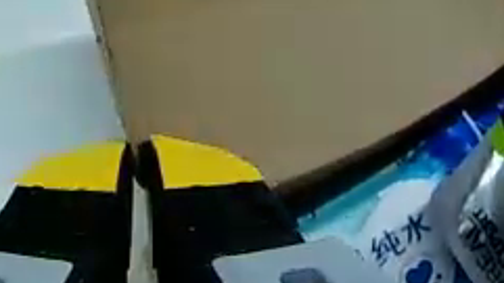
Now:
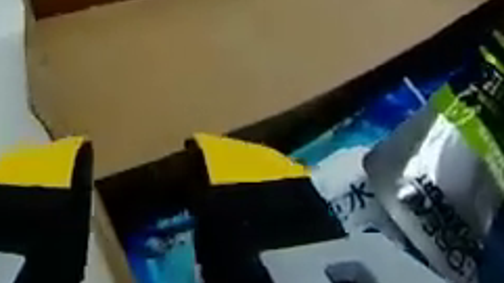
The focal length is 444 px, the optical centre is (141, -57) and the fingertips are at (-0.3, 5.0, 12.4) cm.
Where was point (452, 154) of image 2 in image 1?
out of view
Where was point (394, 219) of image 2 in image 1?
[454, 253]
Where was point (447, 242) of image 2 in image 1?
[496, 275]
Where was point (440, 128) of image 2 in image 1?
[493, 164]
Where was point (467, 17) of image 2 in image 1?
out of view
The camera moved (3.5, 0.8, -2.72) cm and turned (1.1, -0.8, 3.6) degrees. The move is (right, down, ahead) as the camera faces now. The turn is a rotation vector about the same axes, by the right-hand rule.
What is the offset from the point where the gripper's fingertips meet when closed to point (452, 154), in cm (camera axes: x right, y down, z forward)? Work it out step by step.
Match in image 1: out of view, so can't triangulate
Depth: about 15.8 cm
Right of the camera: about 15.2 cm
Down from the camera: about 10.3 cm
Offset = (right, down, depth) - fingertips = (15.2, 10.3, 15.8) - (-0.3, 5.0, 12.4) = (15.5, 5.3, 3.4) cm
If I closed now, would that point be between the fingertips? no
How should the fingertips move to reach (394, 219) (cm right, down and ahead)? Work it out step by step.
Match in image 1: (454, 253)
Lens distortion: too large to triangulate
Depth: about 14.0 cm
Right of the camera: about 10.9 cm
Down from the camera: about 11.8 cm
Offset = (right, down, depth) - fingertips = (10.9, 11.8, 14.0) - (-0.3, 5.0, 12.4) = (11.2, 6.8, 1.6) cm
If I closed now, would that point be between the fingertips? no
